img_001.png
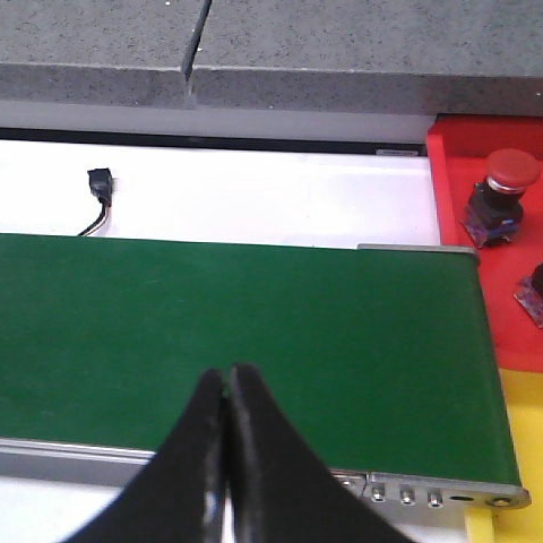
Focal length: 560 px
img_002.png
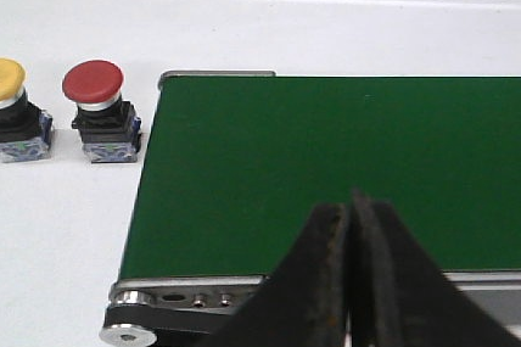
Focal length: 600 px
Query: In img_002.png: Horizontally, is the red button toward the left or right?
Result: left
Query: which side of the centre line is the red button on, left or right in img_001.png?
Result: right
